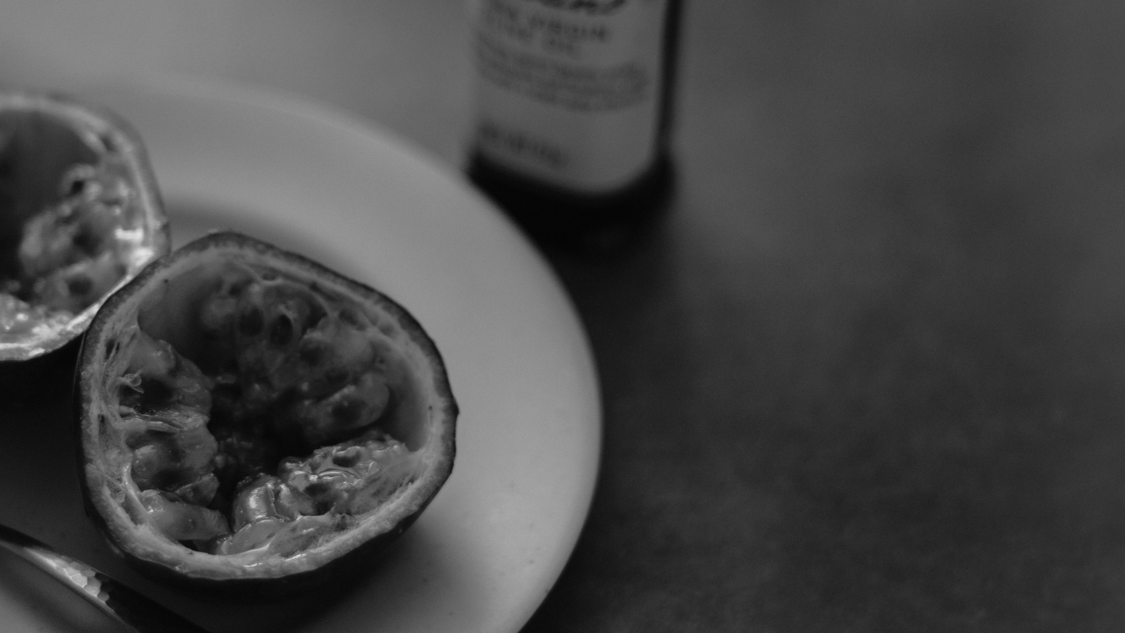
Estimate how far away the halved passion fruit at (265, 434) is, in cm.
46.5
